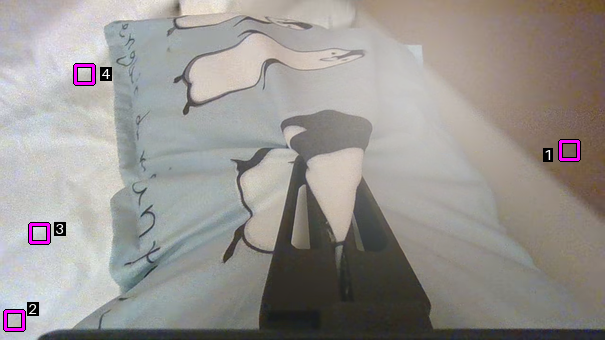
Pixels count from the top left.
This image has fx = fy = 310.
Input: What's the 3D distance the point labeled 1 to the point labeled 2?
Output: 32.1in.
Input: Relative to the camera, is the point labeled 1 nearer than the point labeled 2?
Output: Yes.
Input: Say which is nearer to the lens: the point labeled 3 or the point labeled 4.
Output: The point labeled 3.
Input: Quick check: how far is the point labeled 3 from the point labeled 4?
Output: 14.5in.
